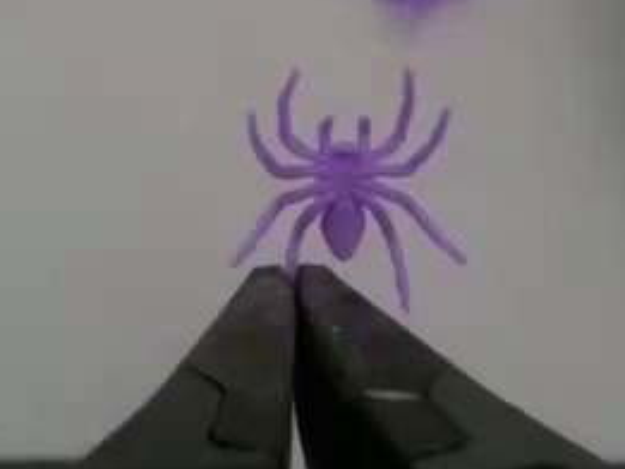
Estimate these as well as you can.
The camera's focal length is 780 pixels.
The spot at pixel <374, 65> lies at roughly 0.181 meters from the camera.
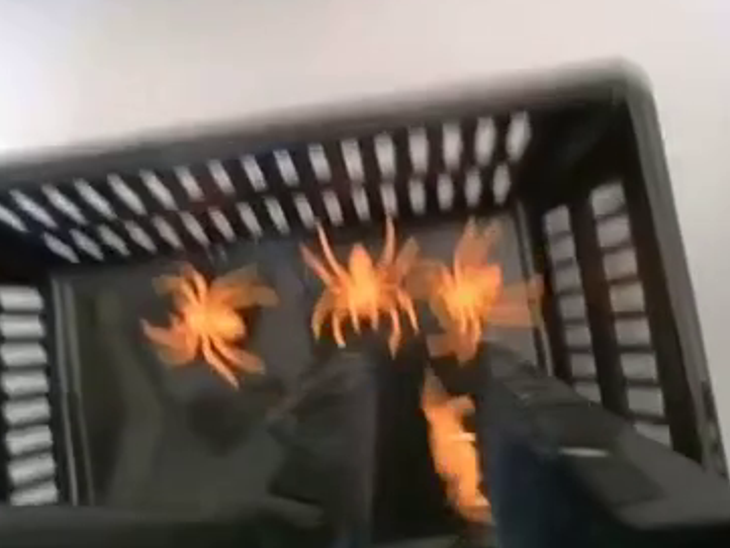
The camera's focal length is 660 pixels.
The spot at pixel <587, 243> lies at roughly 0.142 meters from the camera.
